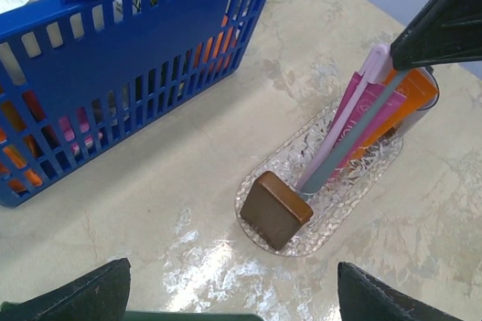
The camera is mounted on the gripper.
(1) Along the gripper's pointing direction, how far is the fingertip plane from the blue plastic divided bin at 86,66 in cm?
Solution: Roughly 18.1 cm.
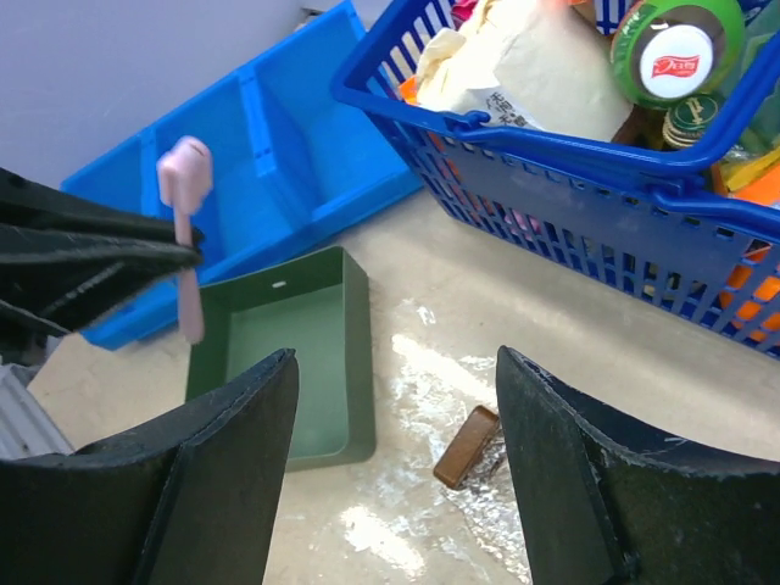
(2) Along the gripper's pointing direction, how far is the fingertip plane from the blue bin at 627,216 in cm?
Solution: Roughly 13.6 cm.
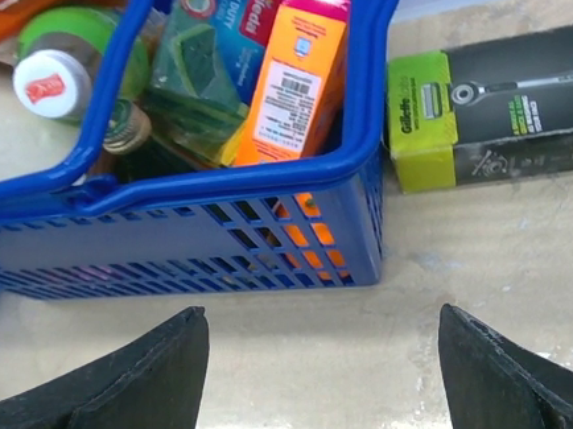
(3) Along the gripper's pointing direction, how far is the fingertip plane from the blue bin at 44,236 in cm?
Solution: Roughly 12.4 cm.
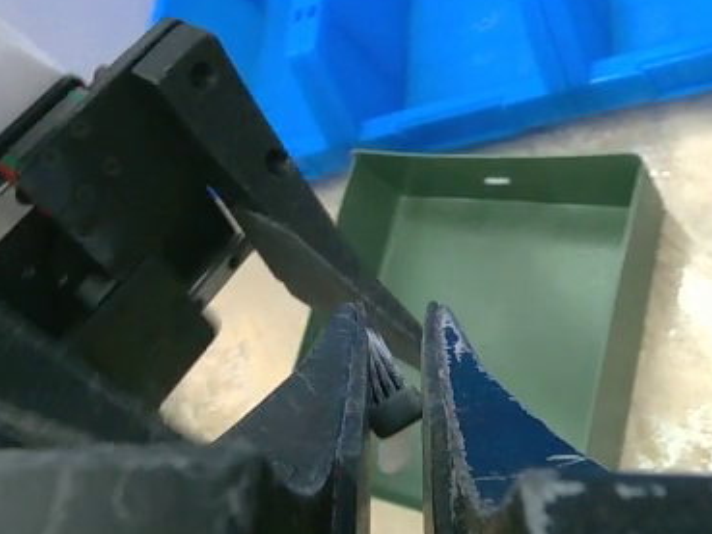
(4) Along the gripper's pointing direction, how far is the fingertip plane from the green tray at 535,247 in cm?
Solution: Roughly 20.6 cm.
